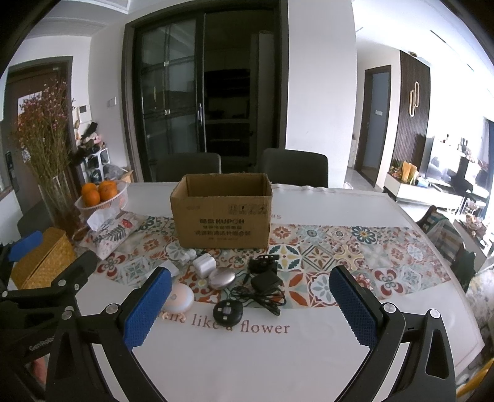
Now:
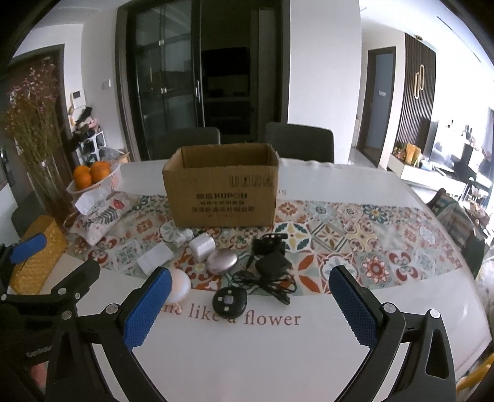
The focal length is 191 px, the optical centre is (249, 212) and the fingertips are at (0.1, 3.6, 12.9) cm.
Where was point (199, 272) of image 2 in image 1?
[201, 287]
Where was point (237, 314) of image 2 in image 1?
[234, 323]
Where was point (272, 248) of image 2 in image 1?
[266, 268]
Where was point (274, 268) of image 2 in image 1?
[267, 285]
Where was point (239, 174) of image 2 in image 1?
[238, 203]
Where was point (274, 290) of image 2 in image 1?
[267, 303]
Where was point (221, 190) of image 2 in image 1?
[221, 216]
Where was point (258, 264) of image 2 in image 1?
[253, 281]
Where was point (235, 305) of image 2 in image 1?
[232, 315]
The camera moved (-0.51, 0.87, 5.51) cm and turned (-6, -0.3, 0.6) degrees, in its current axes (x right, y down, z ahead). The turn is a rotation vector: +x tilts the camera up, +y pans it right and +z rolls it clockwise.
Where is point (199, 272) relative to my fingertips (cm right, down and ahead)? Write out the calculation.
Same point in image 1: (201, 287)
Lens distortion: small
Without the rotation = (201, 287) rotated by (6, 0.3, -0.6) degrees = (204, 265)
Shift in y = 265 - 272 = -7 px, too small to triangulate
Estimated depth ≈ 34.0 cm
Right of the camera ≈ -9.5 cm
Down from the camera ≈ 11.3 cm
Offset = (right, down, depth) - fingertips = (-9.5, 11.3, 34.0) - (0.1, 3.6, 12.9) = (-9.6, 7.7, 21.1) cm
Would closing now pinch that exact spot? no
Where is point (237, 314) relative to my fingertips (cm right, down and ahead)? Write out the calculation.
Same point in image 1: (234, 323)
Lens distortion: too large to triangulate
Estimated depth ≈ 26.1 cm
Right of the camera ≈ -1.8 cm
Down from the camera ≈ 15.5 cm
Offset = (right, down, depth) - fingertips = (-1.8, 15.5, 26.1) - (0.1, 3.6, 12.9) = (-1.9, 11.9, 13.2) cm
Would closing now pinch that exact spot? no
